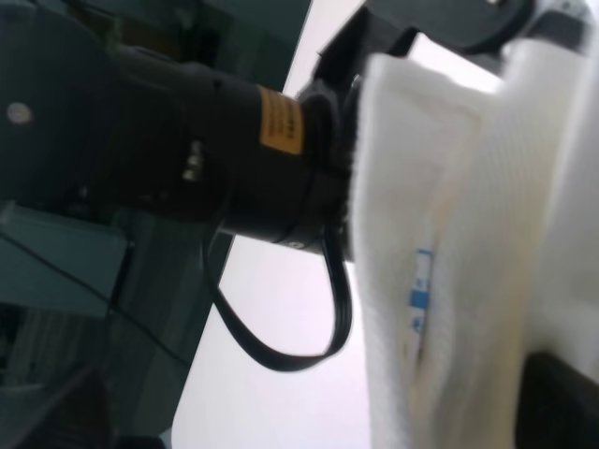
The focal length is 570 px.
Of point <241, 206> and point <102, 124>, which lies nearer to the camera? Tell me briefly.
Point <102, 124> is closest.
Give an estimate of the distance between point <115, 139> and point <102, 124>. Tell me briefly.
Approximately 0.5 centimetres.
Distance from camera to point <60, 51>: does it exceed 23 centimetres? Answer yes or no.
no
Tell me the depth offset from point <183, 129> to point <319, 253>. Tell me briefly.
Roughly 3.9 centimetres farther from the camera.
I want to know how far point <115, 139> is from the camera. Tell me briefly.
15.3 centimetres.
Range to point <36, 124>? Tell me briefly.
About 14.2 centimetres from the camera.
